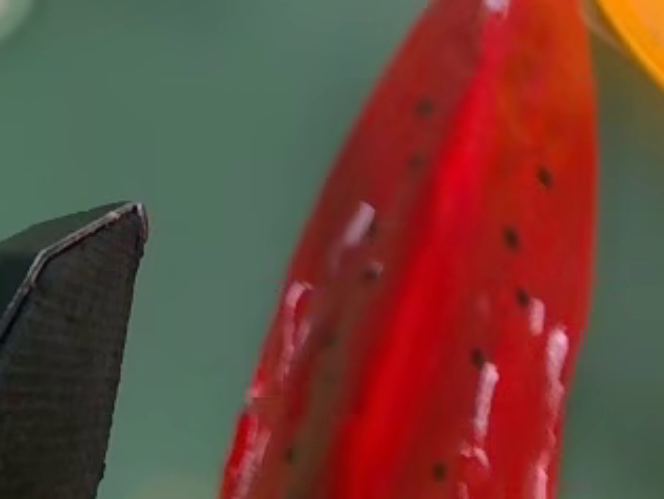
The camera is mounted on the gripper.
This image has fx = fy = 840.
closer to camera: pixel (9, 94) or pixel (555, 419)?
pixel (555, 419)
What depth would a depth sensor at the camera report for pixel (540, 387)? [centimetres] Just the number.
14.0
From where the camera sits, does pixel (70, 493) lie nearer than pixel (409, 347)?
yes
Pixel (540, 387) to pixel (9, 94), how far? [centimetres] Just the number.
15.6
If I'm looking through this camera, how far away is pixel (7, 358)? [centimetres] Just the number.
6.7
Along the viewing direction, how far away is pixel (525, 1)? [centimetres] Just the number.
14.3
Roughly how far is pixel (555, 419) from pixel (70, 493) in the actual scene? [centimetres] Just the number.
8.8
